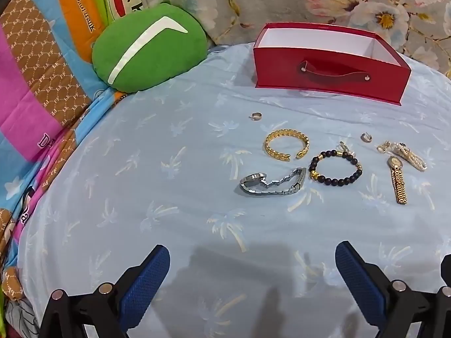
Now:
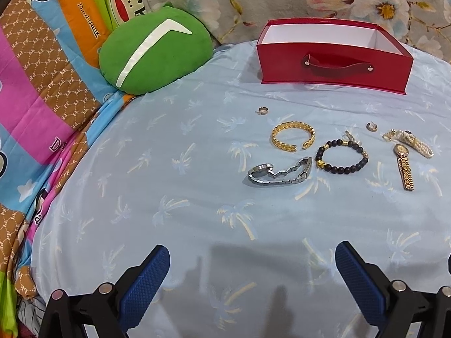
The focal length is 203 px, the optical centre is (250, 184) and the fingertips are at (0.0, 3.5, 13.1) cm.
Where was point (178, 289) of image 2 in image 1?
[166, 298]
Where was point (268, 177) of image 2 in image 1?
[260, 186]
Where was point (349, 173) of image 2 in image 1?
[342, 185]
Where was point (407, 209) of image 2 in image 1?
[399, 223]
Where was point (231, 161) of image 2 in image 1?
[222, 168]
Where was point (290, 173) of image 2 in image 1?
[283, 183]
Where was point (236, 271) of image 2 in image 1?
[225, 281]
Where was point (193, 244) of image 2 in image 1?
[182, 252]
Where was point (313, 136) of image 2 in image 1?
[308, 145]
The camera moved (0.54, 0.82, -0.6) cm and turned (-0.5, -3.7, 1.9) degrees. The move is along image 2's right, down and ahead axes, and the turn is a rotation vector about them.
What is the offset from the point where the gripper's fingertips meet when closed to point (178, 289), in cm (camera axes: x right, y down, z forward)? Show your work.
In image 1: (166, 298)
Lens distortion: too large to triangulate
Depth by eye ≈ 17.3 cm
Right of the camera ≈ -7.2 cm
Down from the camera ≈ 10.3 cm
From the fingertips = (right, down, depth) - fingertips = (-7.2, 10.3, 17.3) - (0.0, 3.5, 13.1) = (-7.2, 6.8, 4.2) cm
Would closing now pinch that exact spot? no
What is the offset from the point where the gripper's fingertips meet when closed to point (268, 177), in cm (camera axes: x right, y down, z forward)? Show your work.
In image 1: (260, 186)
Lens distortion: small
Without the rotation = (260, 186) rotated by (0.5, 3.7, -1.9) degrees = (273, 184)
Parallax in y = 184 - 177 = 7 px, too small to triangulate
Depth by eye ≈ 23.8 cm
Right of the camera = (x - centre x) * depth / focal length = (268 - 250) * 23.8 / 203 = 2.1 cm
Down from the camera = (y - centre y) * depth / focal length = (177 - 184) * 23.8 / 203 = -0.8 cm
From the fingertips = (right, down, depth) - fingertips = (2.1, -0.8, 23.8) - (0.0, 3.5, 13.1) = (2.1, -4.3, 10.7) cm
Would closing now pinch that exact spot? no
